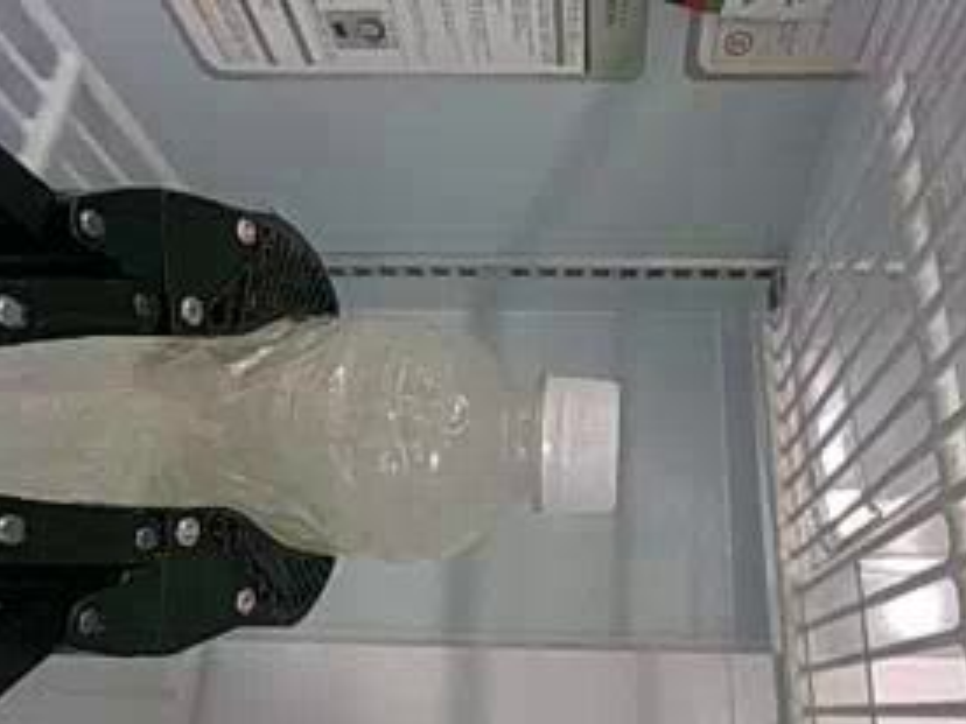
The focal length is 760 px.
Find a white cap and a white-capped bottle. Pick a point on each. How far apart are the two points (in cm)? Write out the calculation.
White cap: at (579, 442), depth ≈ 16.4 cm
White-capped bottle: at (404, 435), depth ≈ 15.1 cm
Difference in the image plane ≈ 3.5 cm
Depth difference = 16.4 − 15.1 = 1.3 cm
Total distance = √(difference in the image plane² + depth difference²) = √(3.5² + 1.3²) = 3.7 cm
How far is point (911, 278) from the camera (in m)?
0.22
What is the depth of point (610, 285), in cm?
40.5
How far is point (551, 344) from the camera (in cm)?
41.7
